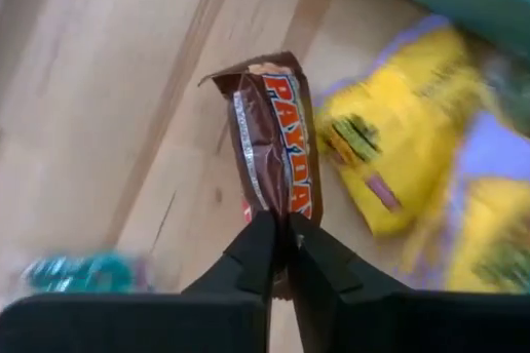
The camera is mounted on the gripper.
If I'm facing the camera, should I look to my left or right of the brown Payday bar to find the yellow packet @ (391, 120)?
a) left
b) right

a

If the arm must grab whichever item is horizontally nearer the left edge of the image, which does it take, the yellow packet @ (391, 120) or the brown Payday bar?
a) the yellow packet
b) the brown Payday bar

b

